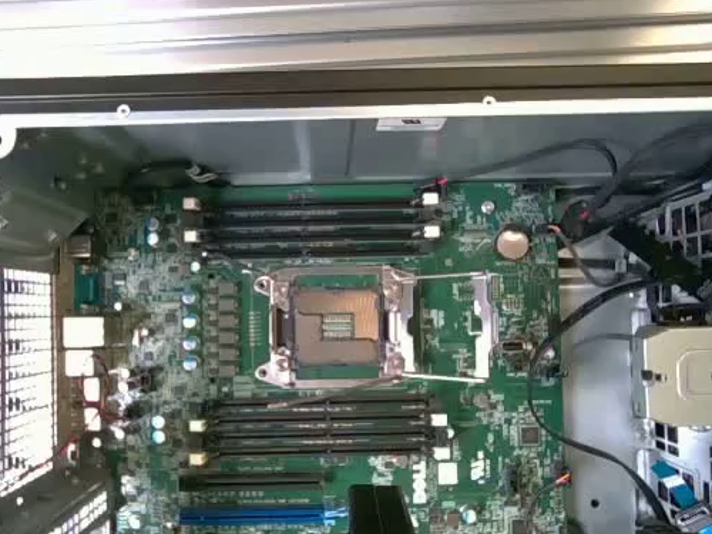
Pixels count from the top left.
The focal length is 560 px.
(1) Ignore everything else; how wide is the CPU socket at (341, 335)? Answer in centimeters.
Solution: The CPU socket at (341, 335): about 8.7 cm.
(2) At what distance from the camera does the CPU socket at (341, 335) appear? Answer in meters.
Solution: Maybe 0.356 m.
